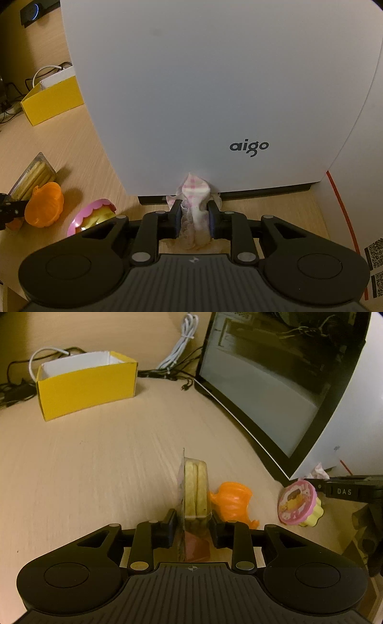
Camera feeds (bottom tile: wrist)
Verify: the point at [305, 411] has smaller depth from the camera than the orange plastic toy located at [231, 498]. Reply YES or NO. NO.
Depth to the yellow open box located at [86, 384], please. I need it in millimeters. Approximately 238 millimeters.
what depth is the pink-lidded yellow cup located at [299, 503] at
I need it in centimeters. Approximately 17.1 centimeters.
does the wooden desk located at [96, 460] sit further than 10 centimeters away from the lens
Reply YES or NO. YES.
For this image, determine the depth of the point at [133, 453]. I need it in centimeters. Approximately 21.7 centimeters.
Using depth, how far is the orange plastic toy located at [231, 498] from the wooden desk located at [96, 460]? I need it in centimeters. Approximately 15.8 centimeters.
